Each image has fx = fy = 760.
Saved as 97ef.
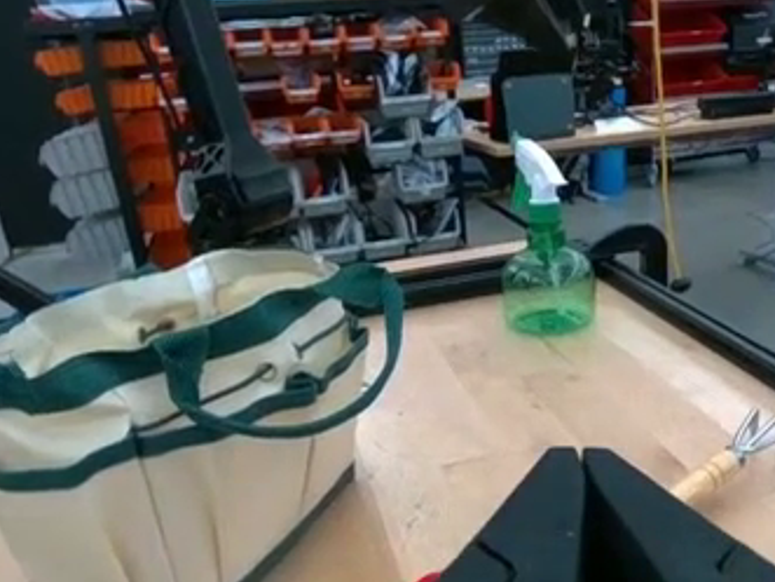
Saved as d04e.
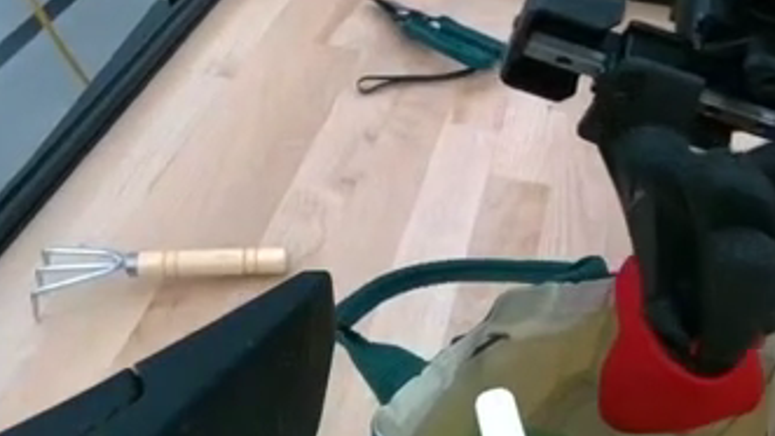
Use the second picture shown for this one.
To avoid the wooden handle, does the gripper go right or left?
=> Right.
